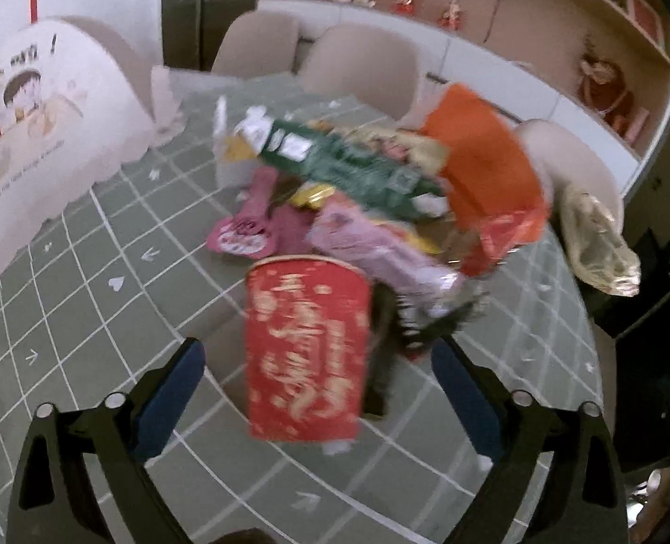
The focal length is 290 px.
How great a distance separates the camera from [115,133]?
235 mm

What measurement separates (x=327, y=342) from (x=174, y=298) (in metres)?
0.12

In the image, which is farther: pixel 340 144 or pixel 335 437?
pixel 340 144

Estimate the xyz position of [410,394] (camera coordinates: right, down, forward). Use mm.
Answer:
(49, 78, 167)

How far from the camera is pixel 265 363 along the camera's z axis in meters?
0.12

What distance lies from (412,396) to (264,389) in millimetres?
101

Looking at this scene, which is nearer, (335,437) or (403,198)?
(335,437)

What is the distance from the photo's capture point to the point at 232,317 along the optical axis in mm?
175

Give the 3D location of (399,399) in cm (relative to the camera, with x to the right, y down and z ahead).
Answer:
(4.1, 7.9, 16.4)

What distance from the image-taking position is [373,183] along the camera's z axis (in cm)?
19.8

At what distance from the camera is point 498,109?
2.467ft

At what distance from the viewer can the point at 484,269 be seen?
19.5cm

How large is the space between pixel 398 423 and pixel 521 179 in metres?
0.19

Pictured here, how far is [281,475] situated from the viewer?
0.409ft

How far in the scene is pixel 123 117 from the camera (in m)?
0.24

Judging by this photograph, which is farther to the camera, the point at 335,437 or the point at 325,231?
the point at 325,231

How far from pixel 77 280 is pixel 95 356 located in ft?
0.23

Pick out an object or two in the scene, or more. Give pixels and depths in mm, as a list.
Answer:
- green wrapper (353, 170): 194 mm
- pink wrapper (381, 250): 180 mm
- green checked tablecloth (85, 301): 151 mm
- orange bag (484, 165): 194 mm
- red paper cup (306, 348): 116 mm
